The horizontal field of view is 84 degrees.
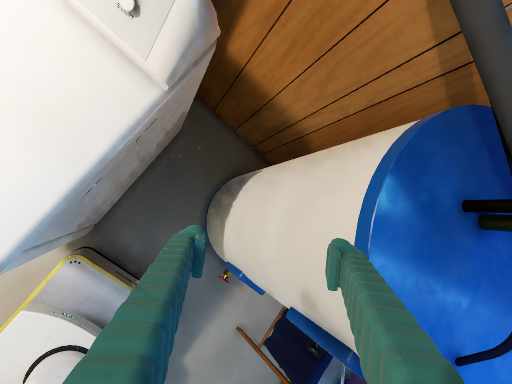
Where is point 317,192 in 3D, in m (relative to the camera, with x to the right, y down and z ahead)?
(0.127, 0.001, 0.582)

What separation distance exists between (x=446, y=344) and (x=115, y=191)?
3.466ft

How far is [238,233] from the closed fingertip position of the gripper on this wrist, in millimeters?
698

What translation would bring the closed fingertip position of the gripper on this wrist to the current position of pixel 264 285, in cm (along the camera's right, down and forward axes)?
(1.7, 22.7, 58.9)

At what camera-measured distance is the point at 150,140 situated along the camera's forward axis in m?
0.881

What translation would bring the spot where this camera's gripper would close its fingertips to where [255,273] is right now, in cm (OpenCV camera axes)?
(-1.2, 19.6, 61.1)

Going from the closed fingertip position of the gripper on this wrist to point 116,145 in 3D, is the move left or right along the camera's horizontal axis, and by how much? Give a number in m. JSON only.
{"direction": "left", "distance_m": 0.298}

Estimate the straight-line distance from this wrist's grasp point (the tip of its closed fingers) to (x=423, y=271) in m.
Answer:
0.295

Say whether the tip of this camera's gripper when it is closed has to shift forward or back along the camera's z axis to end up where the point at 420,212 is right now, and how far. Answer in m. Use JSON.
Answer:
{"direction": "forward", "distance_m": 0.147}

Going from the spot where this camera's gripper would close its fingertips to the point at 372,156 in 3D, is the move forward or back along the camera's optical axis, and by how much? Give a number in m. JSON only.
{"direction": "forward", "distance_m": 0.199}

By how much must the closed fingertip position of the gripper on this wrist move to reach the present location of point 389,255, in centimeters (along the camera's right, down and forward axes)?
(18.7, 2.8, 12.1)

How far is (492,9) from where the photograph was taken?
0.316m

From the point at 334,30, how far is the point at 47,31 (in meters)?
0.635

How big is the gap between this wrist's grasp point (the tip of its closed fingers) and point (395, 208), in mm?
241

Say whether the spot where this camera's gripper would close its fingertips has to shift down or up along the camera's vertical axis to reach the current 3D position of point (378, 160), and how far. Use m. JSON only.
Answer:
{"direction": "up", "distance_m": 0.118}

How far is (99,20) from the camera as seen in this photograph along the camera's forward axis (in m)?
0.546

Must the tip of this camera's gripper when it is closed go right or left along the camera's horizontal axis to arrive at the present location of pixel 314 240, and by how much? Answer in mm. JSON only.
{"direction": "right", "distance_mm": 102}

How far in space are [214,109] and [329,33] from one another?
36.65 inches

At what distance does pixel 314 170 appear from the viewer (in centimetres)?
65.9

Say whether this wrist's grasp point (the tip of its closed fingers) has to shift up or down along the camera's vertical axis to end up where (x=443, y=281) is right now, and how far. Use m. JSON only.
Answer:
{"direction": "down", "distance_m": 0.078}
